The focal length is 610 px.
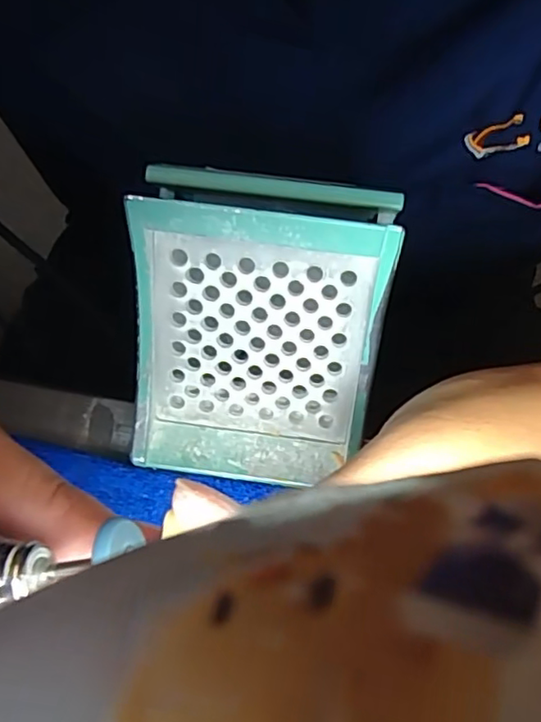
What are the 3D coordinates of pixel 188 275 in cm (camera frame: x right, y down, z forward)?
(-2.5, -2.5, 18.4)

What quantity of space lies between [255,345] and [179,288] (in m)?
0.029

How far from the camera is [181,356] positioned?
198 mm

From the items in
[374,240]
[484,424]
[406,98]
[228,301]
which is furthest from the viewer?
[406,98]

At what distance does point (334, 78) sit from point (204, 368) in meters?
0.135

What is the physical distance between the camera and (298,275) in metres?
0.180

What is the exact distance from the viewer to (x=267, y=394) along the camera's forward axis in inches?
7.87

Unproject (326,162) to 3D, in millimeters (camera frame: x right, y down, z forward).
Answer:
(24, -84, 261)

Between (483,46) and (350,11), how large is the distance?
5.3 centimetres

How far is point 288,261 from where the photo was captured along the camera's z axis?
0.178 m

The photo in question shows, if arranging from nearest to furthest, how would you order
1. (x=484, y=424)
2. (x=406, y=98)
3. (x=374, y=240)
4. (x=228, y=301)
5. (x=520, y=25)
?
(x=484, y=424) < (x=374, y=240) < (x=228, y=301) < (x=520, y=25) < (x=406, y=98)

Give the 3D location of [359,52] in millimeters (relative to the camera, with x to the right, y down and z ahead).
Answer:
(35, -120, 241)

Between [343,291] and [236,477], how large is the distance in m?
0.071

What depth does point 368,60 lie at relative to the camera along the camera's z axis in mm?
241

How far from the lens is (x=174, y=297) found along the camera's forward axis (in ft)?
0.615

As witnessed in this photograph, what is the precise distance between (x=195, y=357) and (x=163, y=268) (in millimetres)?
31

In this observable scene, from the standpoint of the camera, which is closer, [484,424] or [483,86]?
[484,424]

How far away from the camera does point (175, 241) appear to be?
17.9cm

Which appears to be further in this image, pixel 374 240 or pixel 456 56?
pixel 456 56

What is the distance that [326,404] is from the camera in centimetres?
19.8

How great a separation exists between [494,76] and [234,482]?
17.2cm

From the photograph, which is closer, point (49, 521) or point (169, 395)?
point (49, 521)

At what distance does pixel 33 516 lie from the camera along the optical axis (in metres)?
0.131
